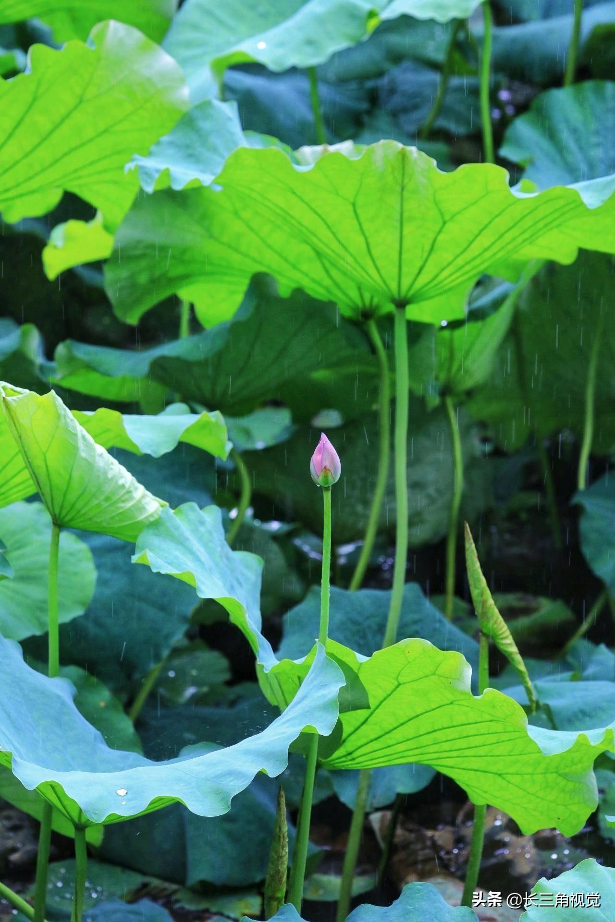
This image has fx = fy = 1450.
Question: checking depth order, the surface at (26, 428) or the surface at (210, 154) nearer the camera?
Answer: The surface at (26, 428).

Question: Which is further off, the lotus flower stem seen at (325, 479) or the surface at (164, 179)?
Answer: The surface at (164, 179).

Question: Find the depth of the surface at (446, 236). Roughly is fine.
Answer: 2.2 m.

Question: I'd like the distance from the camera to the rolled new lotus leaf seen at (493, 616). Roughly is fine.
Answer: 1.9 m.

